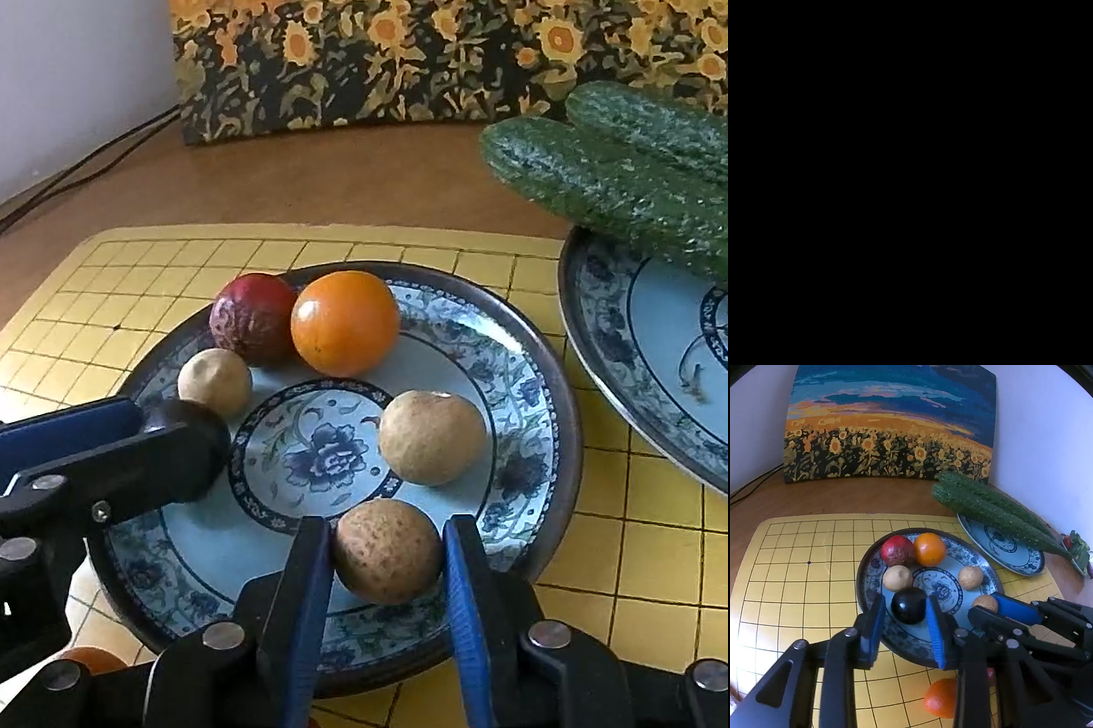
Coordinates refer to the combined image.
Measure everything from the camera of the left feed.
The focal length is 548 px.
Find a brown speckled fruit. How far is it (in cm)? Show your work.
Location: (386, 550)
Opposite edges: (388, 498), (388, 605)
Apparent size = 605 - 498 = 107 px
Real size ~ 2.2 cm
Distance = focal length * real size / apparent size = 548 * 2.2 / 107 = 11.3 cm
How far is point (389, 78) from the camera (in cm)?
29.4
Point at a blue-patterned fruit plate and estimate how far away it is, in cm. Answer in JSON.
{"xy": [503, 364], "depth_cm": 15.6}
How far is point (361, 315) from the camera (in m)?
0.150
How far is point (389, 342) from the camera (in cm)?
15.7
